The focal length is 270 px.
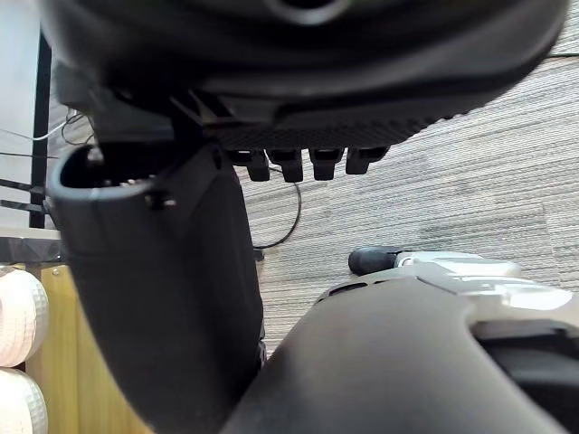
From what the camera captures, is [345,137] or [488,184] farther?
[488,184]

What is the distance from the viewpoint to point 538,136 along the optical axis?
0.49 metres

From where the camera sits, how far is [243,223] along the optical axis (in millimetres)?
66

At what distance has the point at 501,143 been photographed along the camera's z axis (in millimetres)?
507

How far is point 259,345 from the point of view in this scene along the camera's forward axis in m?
0.07

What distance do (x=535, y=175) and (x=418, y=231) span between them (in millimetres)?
218

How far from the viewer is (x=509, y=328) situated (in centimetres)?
6.2

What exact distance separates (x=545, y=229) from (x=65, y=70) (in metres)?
0.64

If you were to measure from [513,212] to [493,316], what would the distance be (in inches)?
21.42

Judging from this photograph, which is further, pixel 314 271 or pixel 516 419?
pixel 314 271

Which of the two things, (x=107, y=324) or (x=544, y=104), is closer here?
(x=107, y=324)

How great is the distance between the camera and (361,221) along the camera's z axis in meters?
0.58

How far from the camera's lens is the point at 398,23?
3.8 cm

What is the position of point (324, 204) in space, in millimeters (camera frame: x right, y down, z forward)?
(66, -37, 619)

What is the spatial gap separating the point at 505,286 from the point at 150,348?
0.16m

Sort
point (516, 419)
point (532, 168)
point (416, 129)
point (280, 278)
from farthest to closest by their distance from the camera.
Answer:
point (280, 278) > point (532, 168) > point (416, 129) > point (516, 419)

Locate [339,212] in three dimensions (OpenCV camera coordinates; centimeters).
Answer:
(9.9, -1.8, 60.4)

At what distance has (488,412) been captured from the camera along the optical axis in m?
0.05

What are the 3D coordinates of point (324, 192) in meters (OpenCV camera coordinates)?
(0.066, -0.066, 0.622)

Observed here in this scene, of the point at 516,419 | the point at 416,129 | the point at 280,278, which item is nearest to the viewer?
the point at 516,419

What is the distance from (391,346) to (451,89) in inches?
2.11

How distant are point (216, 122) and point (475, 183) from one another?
0.58m

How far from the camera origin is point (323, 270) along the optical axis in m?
0.60
